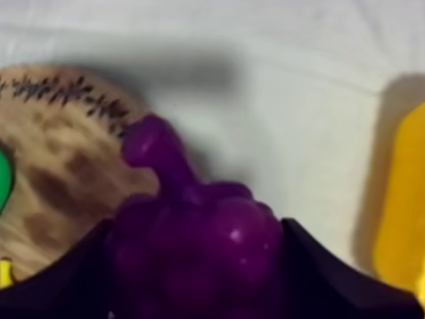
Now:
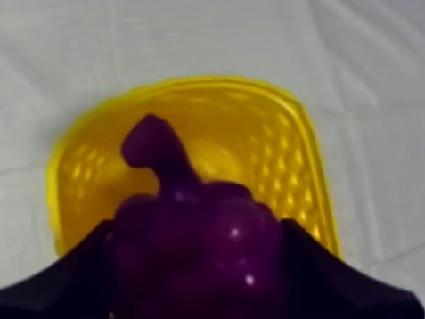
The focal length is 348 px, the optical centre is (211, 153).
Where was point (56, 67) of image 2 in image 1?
[378, 11]
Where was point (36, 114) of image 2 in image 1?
[356, 41]
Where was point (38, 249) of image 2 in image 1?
[323, 163]
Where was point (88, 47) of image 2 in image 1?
[403, 11]
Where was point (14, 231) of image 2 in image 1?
[305, 137]
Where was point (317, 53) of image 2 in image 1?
out of view
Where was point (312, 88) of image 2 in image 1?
out of view
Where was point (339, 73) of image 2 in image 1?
out of view
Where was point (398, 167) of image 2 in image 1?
out of view
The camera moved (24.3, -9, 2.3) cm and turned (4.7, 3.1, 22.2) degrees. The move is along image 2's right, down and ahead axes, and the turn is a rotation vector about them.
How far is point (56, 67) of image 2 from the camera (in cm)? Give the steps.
Same point in image 1: (378, 11)
Lens distortion: too large to triangulate
Estimated depth: about 30.6 cm
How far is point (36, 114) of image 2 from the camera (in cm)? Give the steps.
Same point in image 1: (356, 41)
Lens distortion: too large to triangulate
Estimated depth: about 29.8 cm
